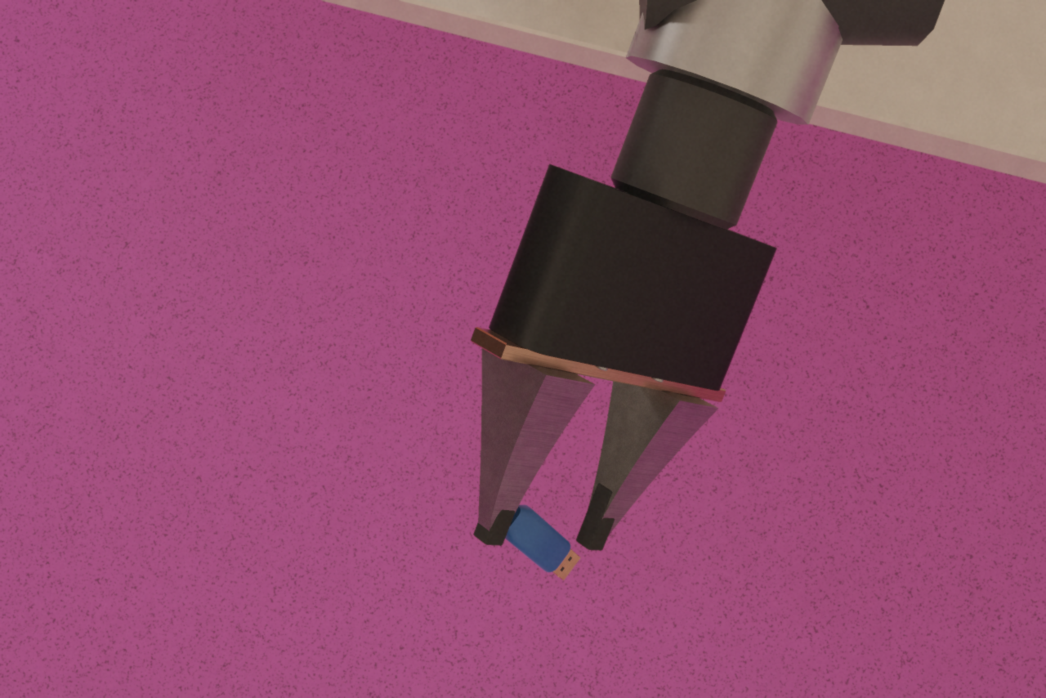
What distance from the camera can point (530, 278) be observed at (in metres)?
0.446

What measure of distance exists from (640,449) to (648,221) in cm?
10.3

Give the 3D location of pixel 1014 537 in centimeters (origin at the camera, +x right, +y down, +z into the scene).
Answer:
(58.1, 22.3, 147.6)

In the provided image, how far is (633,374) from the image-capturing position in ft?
1.608

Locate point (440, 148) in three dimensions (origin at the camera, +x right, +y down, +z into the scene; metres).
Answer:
(-0.108, -0.261, 1.625)

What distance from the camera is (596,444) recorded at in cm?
152.1

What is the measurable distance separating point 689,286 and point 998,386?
1.161 meters

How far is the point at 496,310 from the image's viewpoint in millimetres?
457

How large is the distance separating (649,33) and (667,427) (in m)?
0.156

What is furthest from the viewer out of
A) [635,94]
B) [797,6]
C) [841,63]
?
[635,94]

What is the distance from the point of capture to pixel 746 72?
43.9 centimetres

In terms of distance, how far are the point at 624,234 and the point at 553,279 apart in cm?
3.2

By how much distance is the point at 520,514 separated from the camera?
486 mm

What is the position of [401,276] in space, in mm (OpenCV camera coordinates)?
(-154, -92, 1583)

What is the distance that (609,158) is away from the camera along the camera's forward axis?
5.291ft

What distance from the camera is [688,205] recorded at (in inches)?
18.00

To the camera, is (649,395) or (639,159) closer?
(639,159)

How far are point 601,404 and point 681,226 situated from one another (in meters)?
1.072

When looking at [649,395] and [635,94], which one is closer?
[649,395]

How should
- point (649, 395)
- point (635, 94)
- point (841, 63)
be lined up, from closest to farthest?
1. point (649, 395)
2. point (841, 63)
3. point (635, 94)

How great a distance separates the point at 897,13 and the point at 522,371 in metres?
0.185

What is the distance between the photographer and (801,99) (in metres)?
0.452

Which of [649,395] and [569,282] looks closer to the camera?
[569,282]
